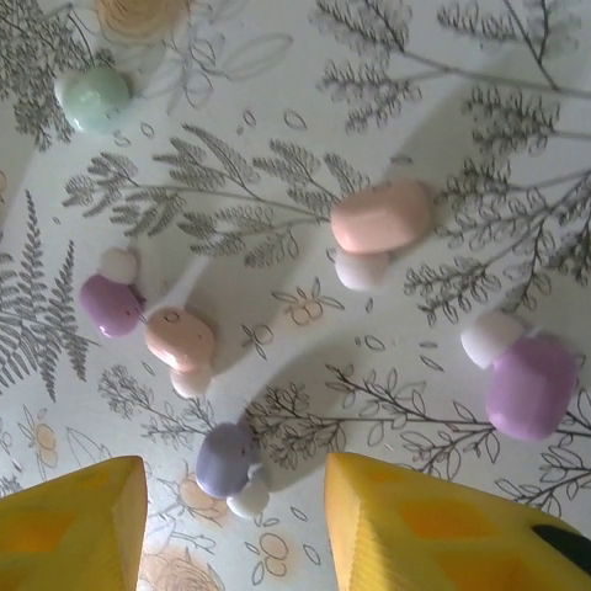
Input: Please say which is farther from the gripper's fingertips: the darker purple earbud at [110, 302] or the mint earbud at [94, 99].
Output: The mint earbud
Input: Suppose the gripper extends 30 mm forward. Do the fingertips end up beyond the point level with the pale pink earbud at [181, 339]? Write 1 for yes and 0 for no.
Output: 0
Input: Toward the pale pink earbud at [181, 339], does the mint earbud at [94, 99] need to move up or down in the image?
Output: Down
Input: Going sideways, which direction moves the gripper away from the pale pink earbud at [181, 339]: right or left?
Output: Right
